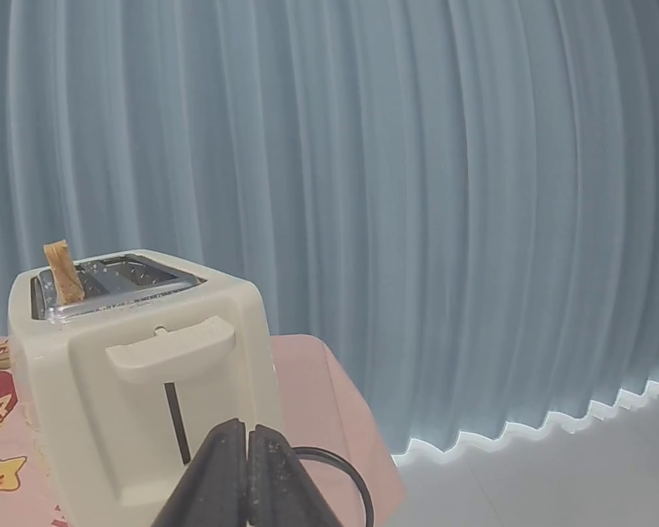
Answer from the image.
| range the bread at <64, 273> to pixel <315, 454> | 21.6 cm |
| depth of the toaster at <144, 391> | 11.7 cm |
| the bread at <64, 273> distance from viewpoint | 13.5 cm |
